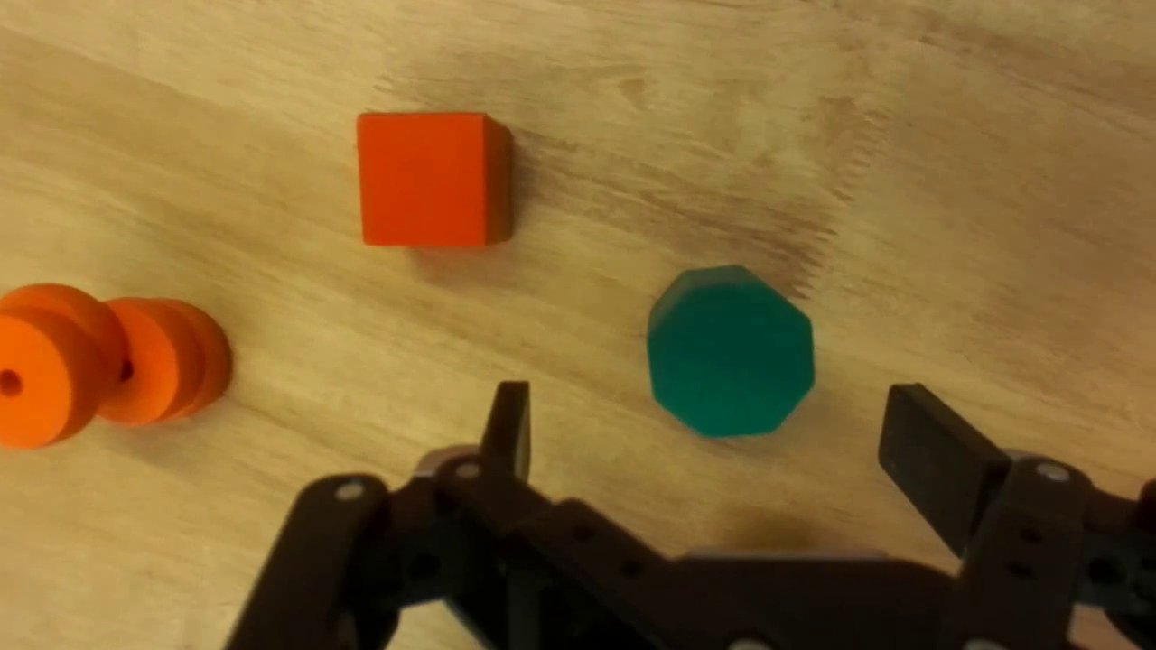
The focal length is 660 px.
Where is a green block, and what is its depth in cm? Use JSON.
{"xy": [734, 356], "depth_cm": 15.1}
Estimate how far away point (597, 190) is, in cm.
18.6
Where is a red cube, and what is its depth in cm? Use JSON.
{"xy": [423, 181], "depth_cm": 16.1}
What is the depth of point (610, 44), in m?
0.18
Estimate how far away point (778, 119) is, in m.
0.18
